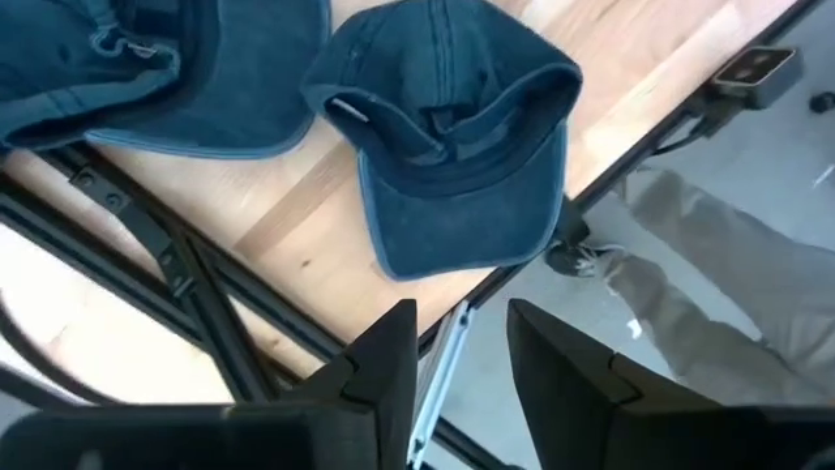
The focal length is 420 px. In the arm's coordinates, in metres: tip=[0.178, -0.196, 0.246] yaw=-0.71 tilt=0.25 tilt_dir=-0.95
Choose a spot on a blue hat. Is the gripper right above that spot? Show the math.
Blue hat: at (445, 89)
Going straight down, the gripper lands at: (365, 154)
Error right in the image ≈ 0.063 m
Error up in the image ≈ 0.040 m
Image right, in the arm's axes = (cos(yaw), sin(yaw)) = (cos(-0.71), sin(-0.71)) = (0.758, -0.652)
Image up, in the arm's axes = (-sin(yaw), cos(yaw)) = (0.652, 0.758)
Move = error right * image right + error up * image up = 0.063 * (0.758, -0.652) + 0.040 * (0.652, 0.758) = (0.074, -0.011) m
New position = tip + move = (0.178, -0.196) + (0.074, -0.011) = (0.252, -0.207) m
Length of the move = sqrt(0.074^2 + (-0.011)^2) = 0.075 m
Lined up (within 0.02 m)? 0.075 >= 0.02, so no
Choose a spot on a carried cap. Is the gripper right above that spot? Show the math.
Carried cap: at (236, 115)
Going straight down, the gripper lands at: (365, 154)
Error right in the image ≈ -0.083 m
Error up in the image ≈ 0.026 m
Image right, in the arm's axes = (cos(yaw), sin(yaw)) = (cos(-0.71), sin(-0.71)) = (0.758, -0.652)
Image up, in the arm's axes = (-sin(yaw), cos(yaw)) = (0.652, 0.758)
Move = error right * image right + error up * image up = -0.083 * (0.758, -0.652) + 0.026 * (0.652, 0.758) = (-0.046, 0.074) m
New position = tip + move = (0.178, -0.196) + (-0.046, 0.074) = (0.132, -0.122) m
Length of the move = sqrt((-0.046)^2 + 0.074^2) = 0.087 m
Lined up (within 0.02 m)? 0.087 >= 0.02, so no
